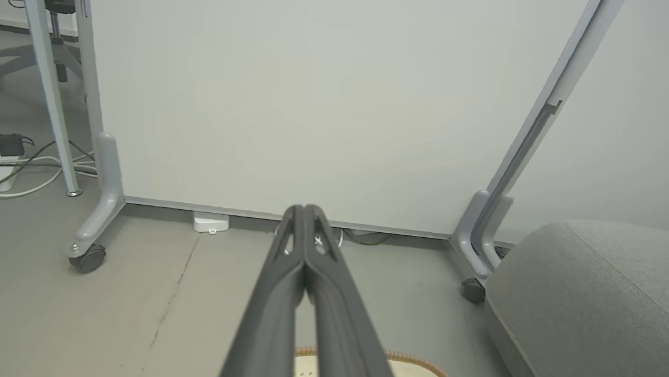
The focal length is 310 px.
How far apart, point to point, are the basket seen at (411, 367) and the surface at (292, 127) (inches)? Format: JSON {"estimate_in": 20.5}
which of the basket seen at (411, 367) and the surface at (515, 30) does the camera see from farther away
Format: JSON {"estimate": "surface at (515, 30)"}
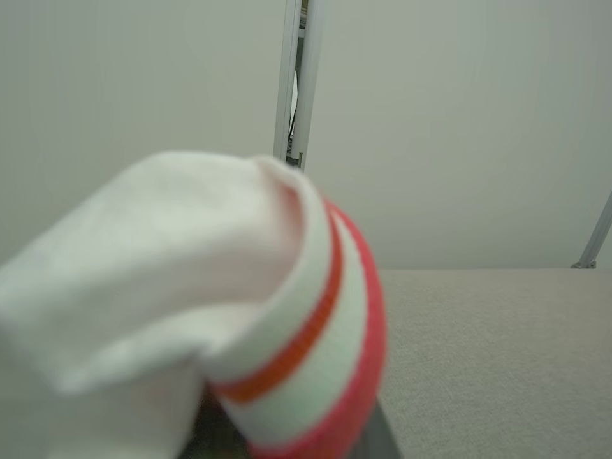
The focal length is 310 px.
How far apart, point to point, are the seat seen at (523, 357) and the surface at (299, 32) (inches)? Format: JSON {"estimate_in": 25.9}
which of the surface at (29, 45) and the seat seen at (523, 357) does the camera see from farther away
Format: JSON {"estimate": "surface at (29, 45)"}
